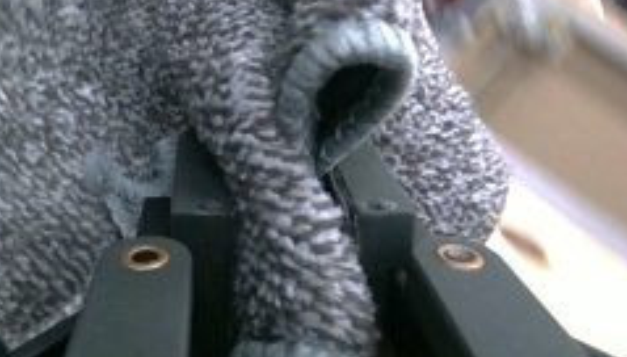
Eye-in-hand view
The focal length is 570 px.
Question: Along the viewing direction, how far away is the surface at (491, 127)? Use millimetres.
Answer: It's 1631 millimetres away.

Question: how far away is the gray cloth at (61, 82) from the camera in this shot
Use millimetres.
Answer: It's roughly 90 millimetres from the lens.

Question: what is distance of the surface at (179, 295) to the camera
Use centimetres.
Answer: The surface at (179, 295) sits about 6.1 centimetres away.

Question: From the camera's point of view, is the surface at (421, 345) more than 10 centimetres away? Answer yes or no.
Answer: No

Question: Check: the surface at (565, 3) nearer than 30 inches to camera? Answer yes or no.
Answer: No

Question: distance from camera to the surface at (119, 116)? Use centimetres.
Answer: 9.2 centimetres or so.

